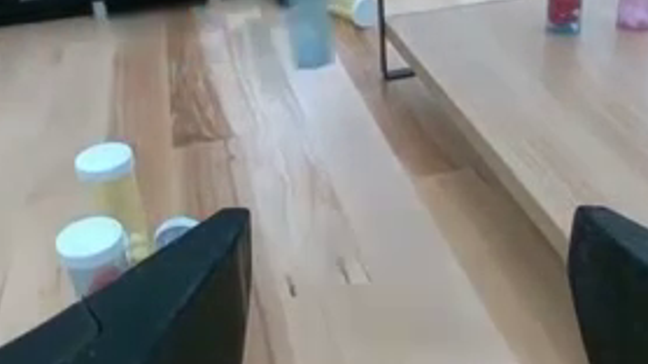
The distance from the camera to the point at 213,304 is 8.5 cm.
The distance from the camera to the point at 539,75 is 43.0 cm.
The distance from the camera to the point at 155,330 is 7.0 cm.
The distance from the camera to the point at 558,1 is 46.6 cm.
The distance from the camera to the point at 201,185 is 44.7 cm.
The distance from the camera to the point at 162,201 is 43.6 cm.
